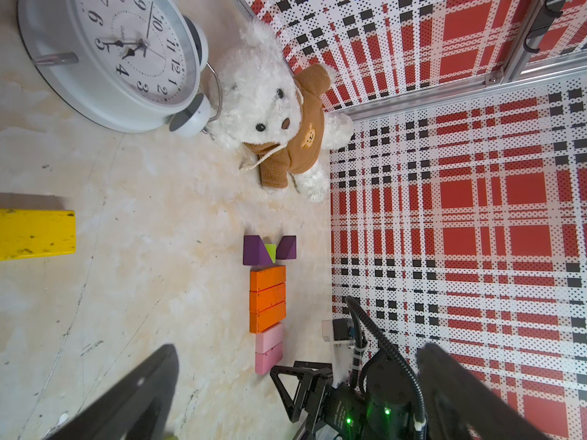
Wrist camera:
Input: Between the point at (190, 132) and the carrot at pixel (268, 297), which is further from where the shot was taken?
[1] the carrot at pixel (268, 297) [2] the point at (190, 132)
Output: [1]
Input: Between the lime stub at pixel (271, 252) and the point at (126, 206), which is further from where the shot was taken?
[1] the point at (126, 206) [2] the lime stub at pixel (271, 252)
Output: [2]
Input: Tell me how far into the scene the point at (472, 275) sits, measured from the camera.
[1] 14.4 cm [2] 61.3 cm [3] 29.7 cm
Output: [2]
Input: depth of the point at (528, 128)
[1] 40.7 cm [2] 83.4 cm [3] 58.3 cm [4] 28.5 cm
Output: [3]
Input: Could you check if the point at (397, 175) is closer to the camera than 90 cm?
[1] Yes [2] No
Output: [1]
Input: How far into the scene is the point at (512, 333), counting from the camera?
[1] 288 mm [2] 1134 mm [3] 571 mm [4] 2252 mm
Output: [3]
